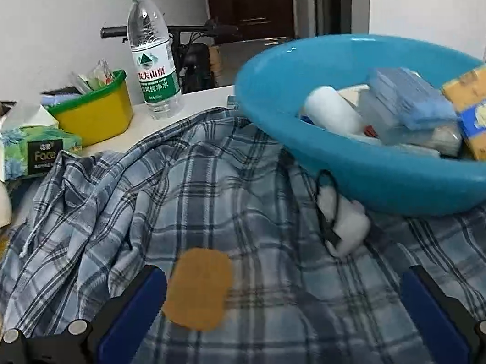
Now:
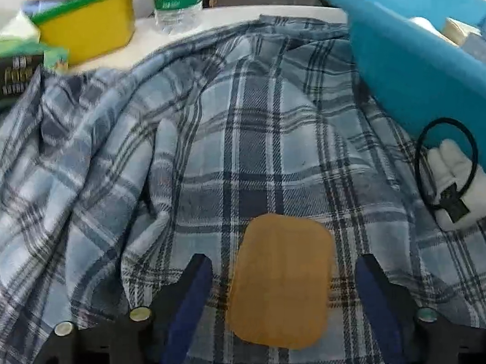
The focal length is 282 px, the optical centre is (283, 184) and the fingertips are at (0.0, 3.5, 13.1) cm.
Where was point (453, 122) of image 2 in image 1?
[327, 173]
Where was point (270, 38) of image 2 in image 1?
[223, 122]
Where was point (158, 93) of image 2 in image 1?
[138, 174]
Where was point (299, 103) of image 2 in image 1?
[226, 174]
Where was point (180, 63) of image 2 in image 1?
[154, 151]
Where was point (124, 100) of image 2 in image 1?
[116, 180]
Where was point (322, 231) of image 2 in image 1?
[227, 259]
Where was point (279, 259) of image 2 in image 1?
[197, 277]
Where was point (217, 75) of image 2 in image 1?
[179, 158]
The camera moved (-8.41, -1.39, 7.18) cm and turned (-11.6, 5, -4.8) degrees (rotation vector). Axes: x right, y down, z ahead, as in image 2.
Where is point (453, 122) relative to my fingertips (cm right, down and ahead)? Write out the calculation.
Match in image 1: (327, 173)
Lens distortion: too large to triangulate
Estimated depth ≈ 14.2 cm
Right of the camera ≈ 10.0 cm
Down from the camera ≈ -3.7 cm
From the fingertips = (right, down, depth) − fingertips = (10.0, -3.7, 14.2) − (0.0, 3.5, 13.1) = (10.0, -7.2, 1.1) cm
Would the fingertips close on that exact spot? no
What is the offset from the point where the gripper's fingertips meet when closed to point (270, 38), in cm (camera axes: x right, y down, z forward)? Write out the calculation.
Match in image 1: (223, 122)
Lens distortion: large, but it has little effect on this depth
Corrected for the turn = (223, 122) rotated by (11.6, -5, 4.8) degrees = (200, 50)
Disparity in x = 200 − 270 = -70 px
Pixels from centre = 200 − 283 = -83 px
Depth = (focal length × move right − pixels from centre × move ahead) ÷ disparity = (282 × (-8.41) − (-83) × 7.18) ÷ (-70) = (-2371.62 − (-595.94)) ÷ (-70) = -1775.68 ÷ (-70) = 25.4 cm
Right of the camera ≈ -1.3 cm
Down from the camera ≈ -14.7 cm
From the fingertips = (right, down, depth) − fingertips = (-1.3, -14.7, 25.4) − (0.0, 3.5, 13.1) = (-1.3, -18.2, 12.3) cm
Would the fingertips close on that exact spot? no
